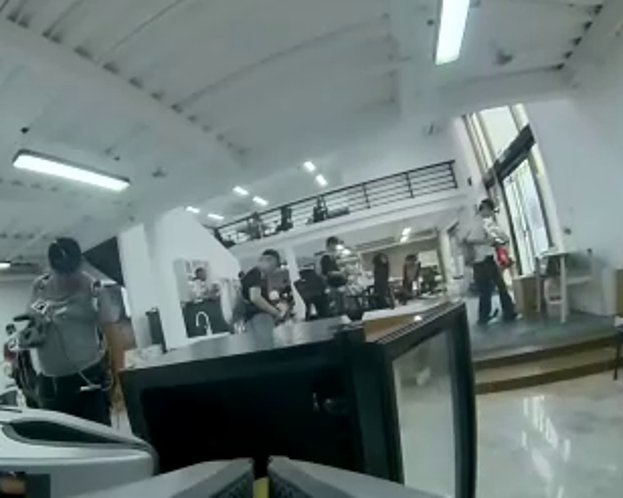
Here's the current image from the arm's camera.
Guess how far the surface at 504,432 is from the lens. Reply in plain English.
1.69 meters, roughly.
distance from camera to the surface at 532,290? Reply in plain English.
That's 3.65 meters.
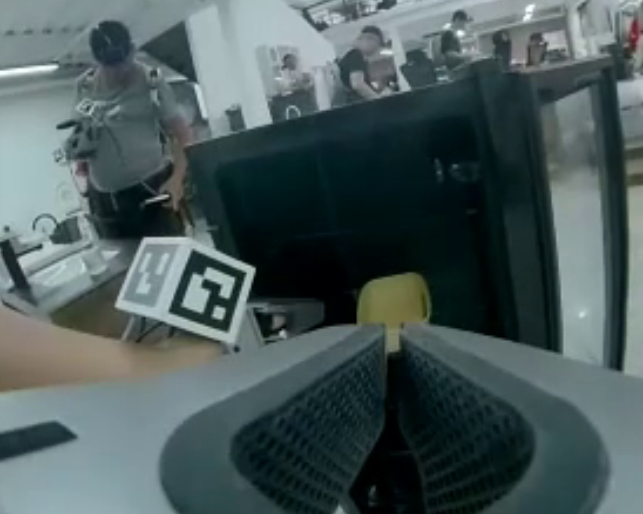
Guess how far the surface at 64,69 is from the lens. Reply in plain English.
4.13 meters, roughly.
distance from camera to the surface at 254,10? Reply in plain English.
That's 3.62 meters.
